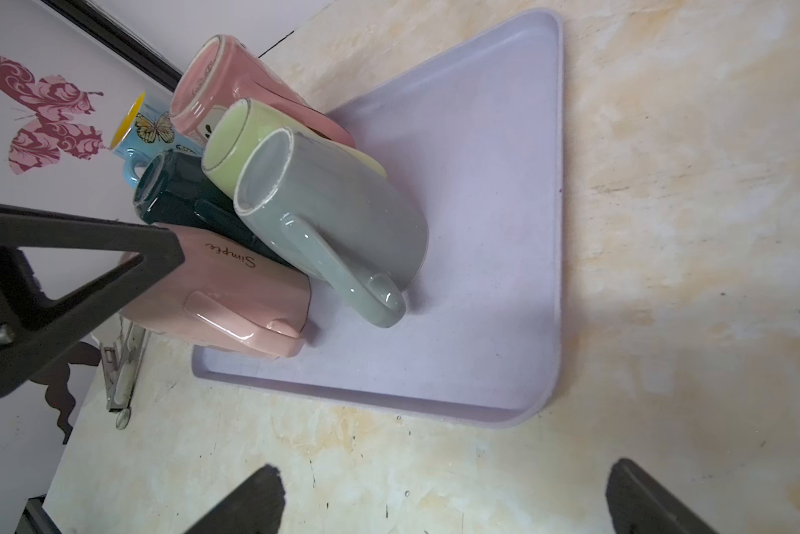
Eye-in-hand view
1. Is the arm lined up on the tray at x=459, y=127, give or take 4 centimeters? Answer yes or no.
No
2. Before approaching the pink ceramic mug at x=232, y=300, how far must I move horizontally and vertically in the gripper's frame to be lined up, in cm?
Shift 15.5 centimeters left and 2.6 centimeters down.
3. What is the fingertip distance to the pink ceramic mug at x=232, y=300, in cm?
Around 21.7 centimeters, I'd say.
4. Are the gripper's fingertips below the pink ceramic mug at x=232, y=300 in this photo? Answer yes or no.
Yes.
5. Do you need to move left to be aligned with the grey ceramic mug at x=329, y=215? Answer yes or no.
Yes
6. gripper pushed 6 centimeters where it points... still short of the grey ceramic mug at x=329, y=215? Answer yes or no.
Yes
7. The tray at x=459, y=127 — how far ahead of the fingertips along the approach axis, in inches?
Roughly 9.1 inches ahead of the tips.
